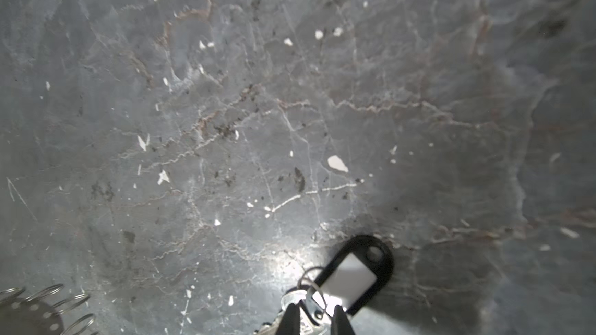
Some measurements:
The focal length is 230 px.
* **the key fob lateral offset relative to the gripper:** Right 1.7 cm
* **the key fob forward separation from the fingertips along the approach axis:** 0.9 cm
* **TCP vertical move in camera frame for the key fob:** Up
